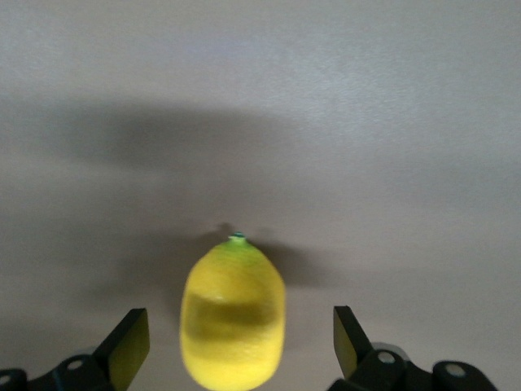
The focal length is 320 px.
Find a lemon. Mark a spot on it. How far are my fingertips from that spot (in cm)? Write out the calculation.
Where the fingertips would meet: at (241, 311), depth ~ 16.4 cm
Lemon: at (234, 296), depth ~ 16.2 cm
Ahead = object depth - fingertip depth = 16.2 - 16.4 = -0.2 cm
Right of the fingertips ~ -0.4 cm
Down from the fingertips ~ -0.8 cm
Straight-line distance = sqrt(ahead**2 + right**2 + down**2) = sqrt((-0.2)**2 + (-0.4)**2 + (-0.8)**2) = 0.9 cm
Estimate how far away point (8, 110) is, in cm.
18.4
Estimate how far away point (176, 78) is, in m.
0.18
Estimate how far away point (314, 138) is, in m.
0.19
